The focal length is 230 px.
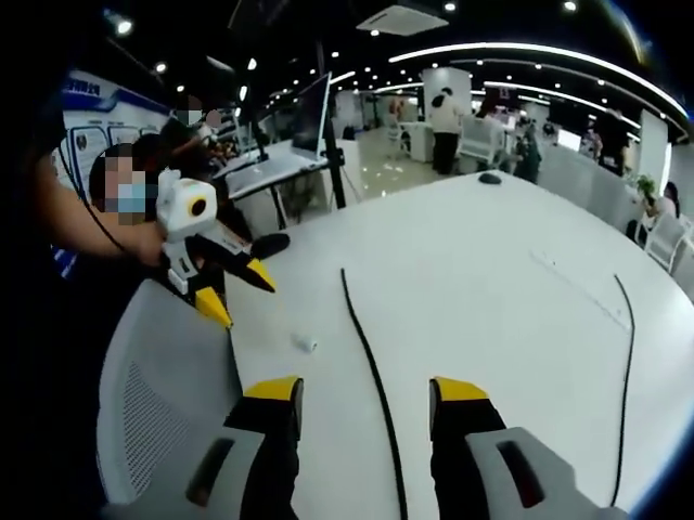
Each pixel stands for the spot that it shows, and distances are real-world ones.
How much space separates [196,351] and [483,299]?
440mm

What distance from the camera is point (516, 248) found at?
0.421 metres

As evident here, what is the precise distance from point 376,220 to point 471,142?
8.716 ft

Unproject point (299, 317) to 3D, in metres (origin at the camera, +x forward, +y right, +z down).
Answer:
(0.344, -0.089, 0.077)

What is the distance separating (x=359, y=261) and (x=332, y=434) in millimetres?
311

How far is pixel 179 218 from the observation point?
19.8 centimetres

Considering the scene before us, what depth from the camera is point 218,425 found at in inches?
7.60

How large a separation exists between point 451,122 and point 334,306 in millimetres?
3506

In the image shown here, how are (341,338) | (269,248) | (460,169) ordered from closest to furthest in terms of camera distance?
(341,338) → (269,248) → (460,169)

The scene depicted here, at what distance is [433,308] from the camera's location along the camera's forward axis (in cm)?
33.0

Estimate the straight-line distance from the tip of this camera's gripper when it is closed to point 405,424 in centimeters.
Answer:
14.1

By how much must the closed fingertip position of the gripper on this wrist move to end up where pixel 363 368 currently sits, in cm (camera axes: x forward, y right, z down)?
(14.2, 0.4, 6.3)

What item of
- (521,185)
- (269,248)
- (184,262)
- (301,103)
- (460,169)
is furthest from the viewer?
(460,169)

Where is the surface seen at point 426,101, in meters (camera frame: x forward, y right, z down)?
(4.146, 1.627, -3.929)

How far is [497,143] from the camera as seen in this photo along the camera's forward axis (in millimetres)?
2176

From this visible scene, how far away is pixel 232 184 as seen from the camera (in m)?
0.564

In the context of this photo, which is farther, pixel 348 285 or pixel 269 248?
pixel 269 248

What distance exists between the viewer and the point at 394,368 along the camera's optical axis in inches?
10.33

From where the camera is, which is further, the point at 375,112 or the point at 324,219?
the point at 375,112

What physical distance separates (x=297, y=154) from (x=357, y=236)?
1.337ft

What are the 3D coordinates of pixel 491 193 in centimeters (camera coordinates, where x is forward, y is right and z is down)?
(67.5, 47.2, -26.5)

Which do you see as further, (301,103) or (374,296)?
(301,103)

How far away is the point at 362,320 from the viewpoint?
1.081 feet

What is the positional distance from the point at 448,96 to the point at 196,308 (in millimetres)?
3751

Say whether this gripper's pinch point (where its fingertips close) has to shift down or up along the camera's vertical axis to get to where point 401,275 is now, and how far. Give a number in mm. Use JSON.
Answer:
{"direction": "up", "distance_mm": 50}

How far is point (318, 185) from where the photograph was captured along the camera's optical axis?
6.789 ft

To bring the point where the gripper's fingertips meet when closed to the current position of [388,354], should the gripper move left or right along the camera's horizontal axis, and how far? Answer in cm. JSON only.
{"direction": "right", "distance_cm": 3.6}
